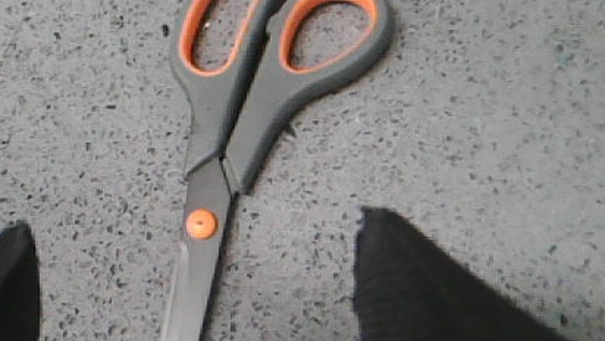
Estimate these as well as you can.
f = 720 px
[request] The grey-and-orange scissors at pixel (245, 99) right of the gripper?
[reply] Yes
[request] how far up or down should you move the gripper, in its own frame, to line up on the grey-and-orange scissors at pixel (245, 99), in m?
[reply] 0.028 down
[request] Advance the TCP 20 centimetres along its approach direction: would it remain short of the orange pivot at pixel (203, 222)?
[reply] No
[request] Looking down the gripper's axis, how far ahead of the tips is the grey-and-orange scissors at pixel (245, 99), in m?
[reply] 0.141
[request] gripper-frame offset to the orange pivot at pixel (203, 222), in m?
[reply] 0.002 right, 0.057 down, 0.105 forward
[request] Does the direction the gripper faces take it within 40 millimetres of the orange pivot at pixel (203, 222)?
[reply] No
